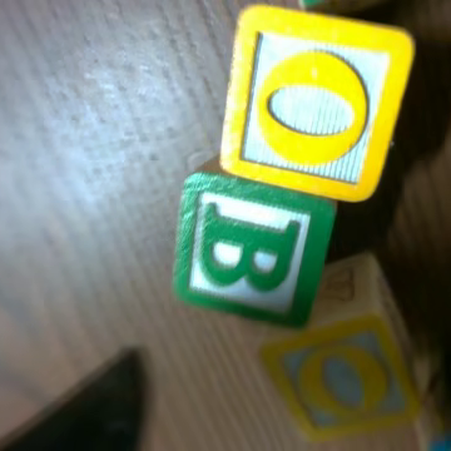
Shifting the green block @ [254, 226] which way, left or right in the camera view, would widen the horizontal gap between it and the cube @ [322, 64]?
Left.
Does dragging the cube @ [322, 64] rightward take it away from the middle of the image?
Yes.
